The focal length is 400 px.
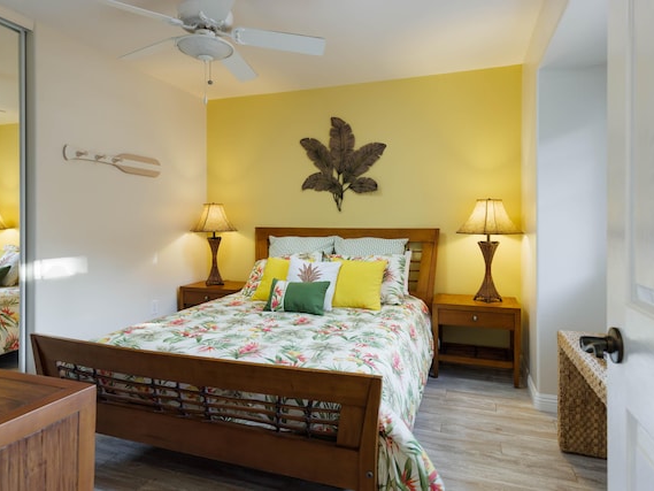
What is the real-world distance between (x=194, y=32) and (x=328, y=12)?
36.0 inches

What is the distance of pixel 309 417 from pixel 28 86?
8.95 ft

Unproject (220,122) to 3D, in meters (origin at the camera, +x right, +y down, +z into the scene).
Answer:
(-1.13, -1.30, 4.25)

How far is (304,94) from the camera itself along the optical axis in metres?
3.93

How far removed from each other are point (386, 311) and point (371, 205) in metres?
1.24

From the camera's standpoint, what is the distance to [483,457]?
213 centimetres

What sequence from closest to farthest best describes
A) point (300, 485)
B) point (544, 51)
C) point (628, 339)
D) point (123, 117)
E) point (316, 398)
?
point (628, 339) < point (316, 398) < point (300, 485) < point (544, 51) < point (123, 117)

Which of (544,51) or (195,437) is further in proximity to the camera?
(544,51)

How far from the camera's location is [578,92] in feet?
8.57

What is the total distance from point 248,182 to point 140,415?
9.02ft

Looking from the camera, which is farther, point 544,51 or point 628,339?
point 544,51

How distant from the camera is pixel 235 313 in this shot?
9.04ft

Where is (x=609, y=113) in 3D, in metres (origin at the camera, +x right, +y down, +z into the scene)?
(0.61, -0.28, 0.88)

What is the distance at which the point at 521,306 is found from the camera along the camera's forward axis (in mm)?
3238

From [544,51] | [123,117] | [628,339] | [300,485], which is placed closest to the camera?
[628,339]

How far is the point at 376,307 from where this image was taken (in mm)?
2872

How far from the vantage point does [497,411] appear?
2670mm

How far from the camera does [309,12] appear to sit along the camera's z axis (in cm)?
252

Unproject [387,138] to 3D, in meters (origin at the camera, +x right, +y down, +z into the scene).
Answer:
(0.55, -0.98, 3.71)

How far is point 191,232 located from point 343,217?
159 centimetres

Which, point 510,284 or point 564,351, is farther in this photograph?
point 510,284

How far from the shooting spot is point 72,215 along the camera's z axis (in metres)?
2.85

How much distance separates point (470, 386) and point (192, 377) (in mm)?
2216
